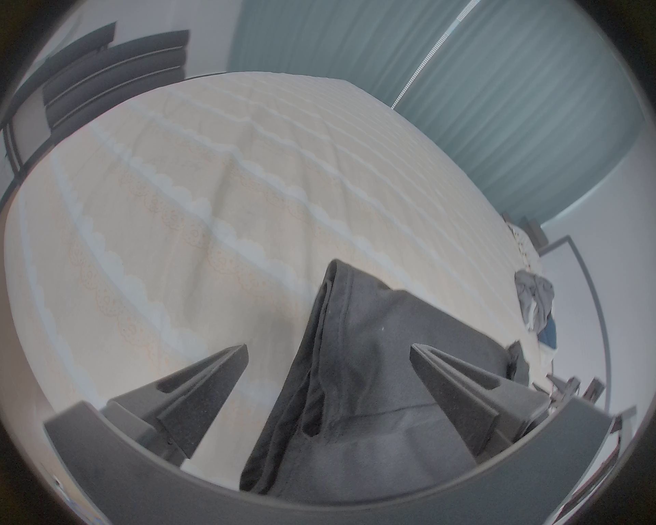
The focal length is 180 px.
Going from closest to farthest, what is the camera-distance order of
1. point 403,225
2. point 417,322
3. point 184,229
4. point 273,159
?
1. point 184,229
2. point 417,322
3. point 273,159
4. point 403,225

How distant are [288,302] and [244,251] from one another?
0.051 m

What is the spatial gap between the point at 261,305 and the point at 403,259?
0.165m

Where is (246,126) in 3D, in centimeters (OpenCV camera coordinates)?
(-11.1, -18.6, 19.6)

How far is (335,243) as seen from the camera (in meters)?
0.169

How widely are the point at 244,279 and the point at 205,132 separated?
0.669 feet

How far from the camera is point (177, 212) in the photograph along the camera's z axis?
114 millimetres

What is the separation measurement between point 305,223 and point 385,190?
0.160 metres

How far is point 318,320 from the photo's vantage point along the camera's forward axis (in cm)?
12.8

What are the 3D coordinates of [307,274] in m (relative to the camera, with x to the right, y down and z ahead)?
(-0.016, 0.010, 0.143)

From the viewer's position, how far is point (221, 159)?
6.08 inches

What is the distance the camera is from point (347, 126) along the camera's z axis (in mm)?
322

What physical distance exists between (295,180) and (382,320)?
0.546 feet

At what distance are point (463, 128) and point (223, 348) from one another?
5.489 feet

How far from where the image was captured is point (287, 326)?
0.391 feet

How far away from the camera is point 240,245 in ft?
0.421

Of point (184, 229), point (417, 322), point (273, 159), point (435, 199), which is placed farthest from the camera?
point (435, 199)

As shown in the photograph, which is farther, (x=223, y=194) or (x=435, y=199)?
(x=435, y=199)

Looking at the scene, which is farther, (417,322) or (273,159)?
(273,159)

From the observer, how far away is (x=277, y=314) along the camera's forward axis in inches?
4.72

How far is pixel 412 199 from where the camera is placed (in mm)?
284

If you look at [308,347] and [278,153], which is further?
[278,153]

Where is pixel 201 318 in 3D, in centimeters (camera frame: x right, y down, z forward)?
(-8.1, 3.6, 9.7)
